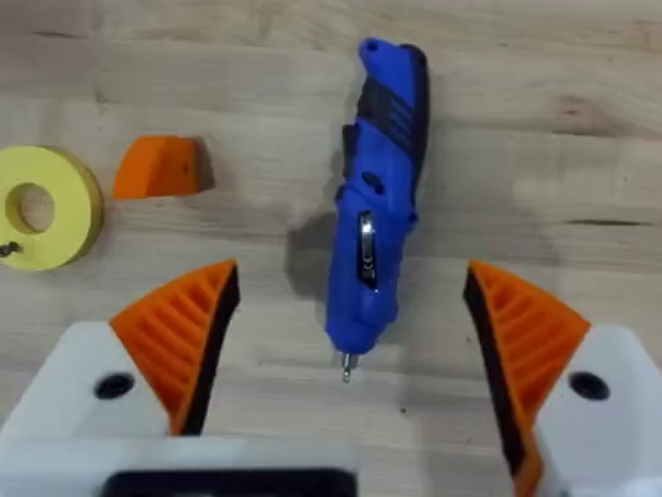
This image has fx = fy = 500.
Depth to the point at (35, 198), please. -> The point at (35, 198) is at a depth of 37.3cm.
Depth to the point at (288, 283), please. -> The point at (288, 283) is at a depth of 37.5cm.
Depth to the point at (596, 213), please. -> The point at (596, 213) is at a depth of 35.8cm.
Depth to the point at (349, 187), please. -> The point at (349, 187) is at a depth of 32.5cm.
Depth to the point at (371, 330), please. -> The point at (371, 330) is at a depth of 34.0cm.
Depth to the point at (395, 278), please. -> The point at (395, 278) is at a depth of 33.8cm.
